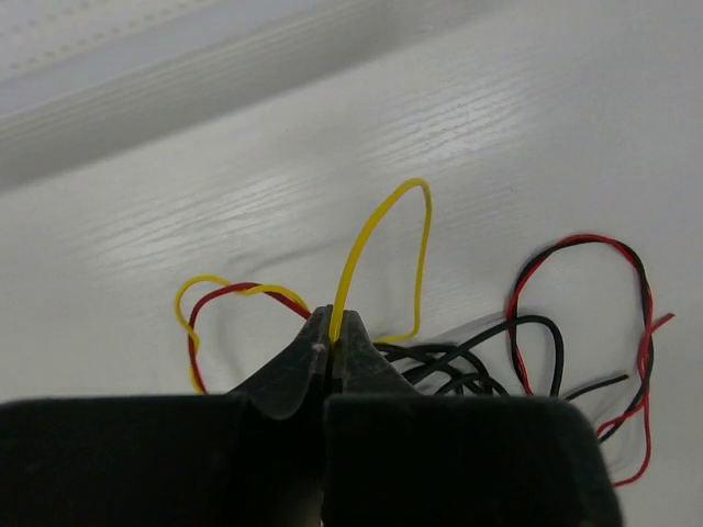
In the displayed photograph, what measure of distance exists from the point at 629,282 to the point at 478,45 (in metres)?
0.177

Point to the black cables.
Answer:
(466,347)

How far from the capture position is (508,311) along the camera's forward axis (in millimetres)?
272

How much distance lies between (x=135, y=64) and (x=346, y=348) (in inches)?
8.53

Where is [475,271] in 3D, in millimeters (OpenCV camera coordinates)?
(75, 1, 268)

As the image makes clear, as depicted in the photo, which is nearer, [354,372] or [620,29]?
[354,372]

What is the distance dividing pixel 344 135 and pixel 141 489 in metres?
0.237

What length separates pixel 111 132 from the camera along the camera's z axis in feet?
0.783

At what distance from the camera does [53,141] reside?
238 millimetres

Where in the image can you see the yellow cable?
[378, 213]

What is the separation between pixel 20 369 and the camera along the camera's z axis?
0.858 ft

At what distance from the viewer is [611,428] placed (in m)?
0.294

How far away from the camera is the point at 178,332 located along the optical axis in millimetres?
264

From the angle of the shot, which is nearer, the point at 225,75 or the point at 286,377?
the point at 286,377

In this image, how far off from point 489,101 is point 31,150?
261mm

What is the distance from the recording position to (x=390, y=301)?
268 millimetres

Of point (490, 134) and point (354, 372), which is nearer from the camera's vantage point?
point (354, 372)

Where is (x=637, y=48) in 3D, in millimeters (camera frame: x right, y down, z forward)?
(165, -129, 248)

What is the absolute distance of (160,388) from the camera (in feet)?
0.886
